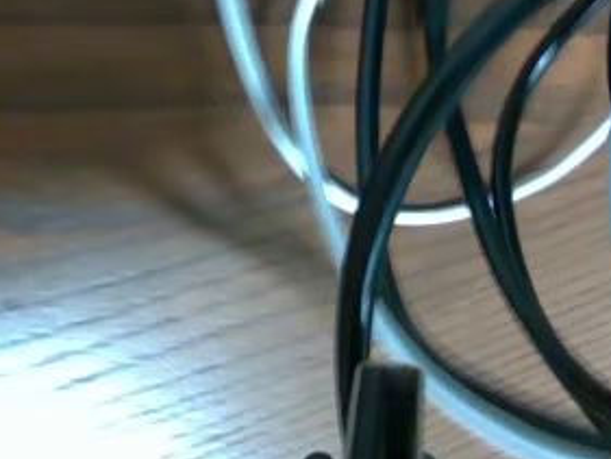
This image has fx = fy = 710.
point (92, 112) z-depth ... 12.2 cm.
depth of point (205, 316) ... 13.9 cm.
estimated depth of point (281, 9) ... 13.1 cm.
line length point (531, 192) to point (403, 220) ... 3.6 cm.
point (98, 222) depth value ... 12.7 cm.
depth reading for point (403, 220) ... 15.3 cm.
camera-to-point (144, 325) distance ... 13.5 cm.
